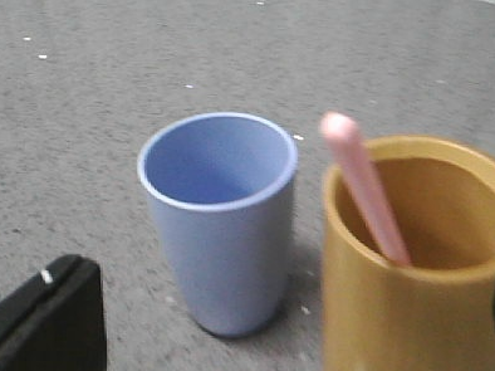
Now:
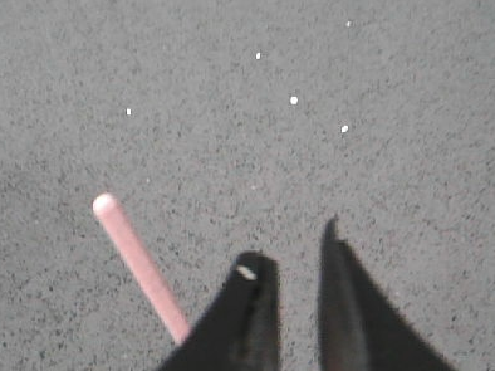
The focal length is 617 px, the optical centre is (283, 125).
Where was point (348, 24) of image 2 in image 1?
[260, 3]
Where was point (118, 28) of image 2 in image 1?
[60, 4]
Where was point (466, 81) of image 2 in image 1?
[353, 36]
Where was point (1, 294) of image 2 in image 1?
out of view
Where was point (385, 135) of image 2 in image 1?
[287, 66]
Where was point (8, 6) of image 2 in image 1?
out of view
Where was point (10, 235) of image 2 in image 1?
out of view
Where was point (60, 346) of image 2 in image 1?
[6, 190]
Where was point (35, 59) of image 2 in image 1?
out of view
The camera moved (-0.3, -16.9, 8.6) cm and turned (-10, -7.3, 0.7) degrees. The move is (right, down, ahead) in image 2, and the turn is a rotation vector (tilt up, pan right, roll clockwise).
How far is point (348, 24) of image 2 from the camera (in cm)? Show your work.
Same point in image 1: (260, 3)
Lens distortion: small
With the camera's turn undone = (260, 3) rotated by (10, 7.3, -0.7) degrees = (338, -115)
Parallax in y = -115 − 24 = -139 px
Pixels from centre = -115 − 125 = -240 px
Depth = (focal length × move down − pixels from centre × move ahead) / parallax = (617 × (-16.9) − (-240) × 8.6) / (-139) = (-10427.3 − (-2064)) / (-139) = -8363.3 / (-139) = 60.2 cm
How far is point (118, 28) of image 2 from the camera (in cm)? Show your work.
Same point in image 1: (60, 4)
Lens distortion: small
With the camera's turn undone = (60, 4) rotated by (10, 7.3, -0.7) degrees = (135, -104)
Parallax in y = -104 − 28 = -132 px
Pixels from centre = -104 − 125 = -229 px
Depth = (focal length × move down − pixels from centre × move ahead) / parallax = (617 × (-16.9) − (-229) × 8.6) / (-132) = (-10427.3 − (-1969.4)) / (-132) = -8457.9 / (-132) = 64.1 cm
